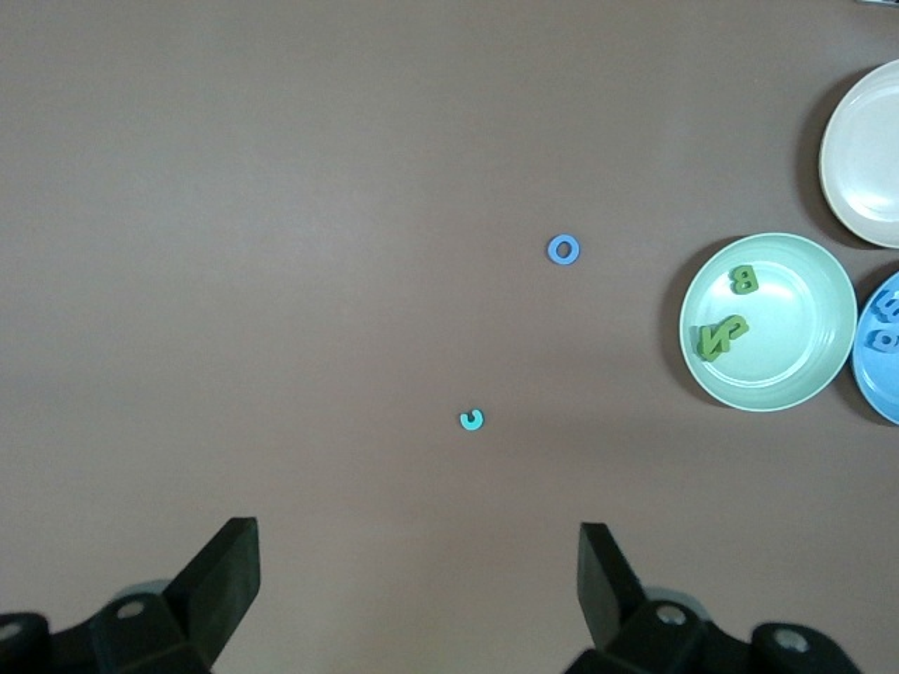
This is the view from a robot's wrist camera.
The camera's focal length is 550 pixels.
the green plate span across:
195 mm
the teal letter @ (472, 420) / the green plate @ (788, 368) distance:
370 mm
